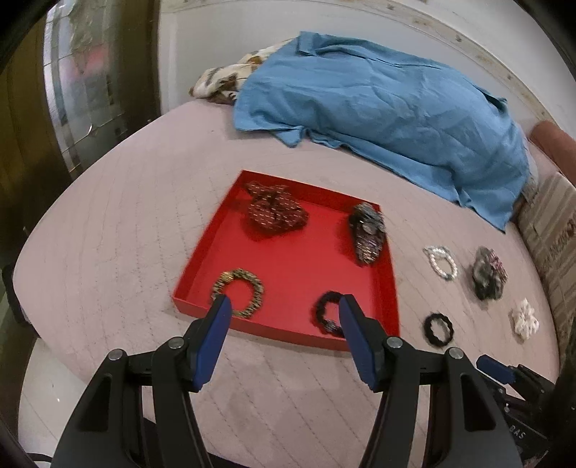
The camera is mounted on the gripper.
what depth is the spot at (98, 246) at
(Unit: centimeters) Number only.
24.0
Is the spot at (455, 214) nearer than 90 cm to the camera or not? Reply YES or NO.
YES
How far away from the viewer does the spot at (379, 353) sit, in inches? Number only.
2.8
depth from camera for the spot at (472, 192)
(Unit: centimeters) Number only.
51.2
